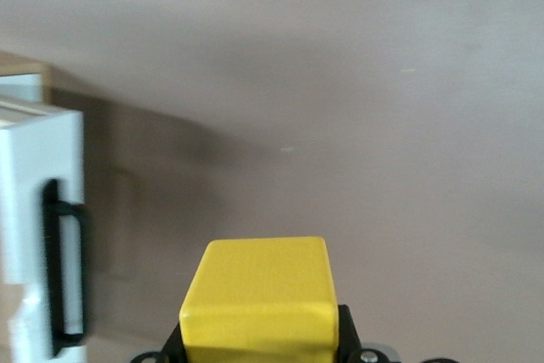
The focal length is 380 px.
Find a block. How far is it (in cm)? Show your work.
Position in the image: (258, 314)
Endpoints: (181, 327), (338, 327)
Span in pixels = 338 - 181 = 157 px
Physical span ≈ 4.8 cm
Distance = focal length * physical span / span in pixels = 380 * 4.8 / 157 = 11.6 cm
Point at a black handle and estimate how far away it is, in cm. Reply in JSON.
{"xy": [54, 207], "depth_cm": 32.5}
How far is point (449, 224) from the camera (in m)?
0.430
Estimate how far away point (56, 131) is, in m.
0.324
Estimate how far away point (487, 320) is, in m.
0.461
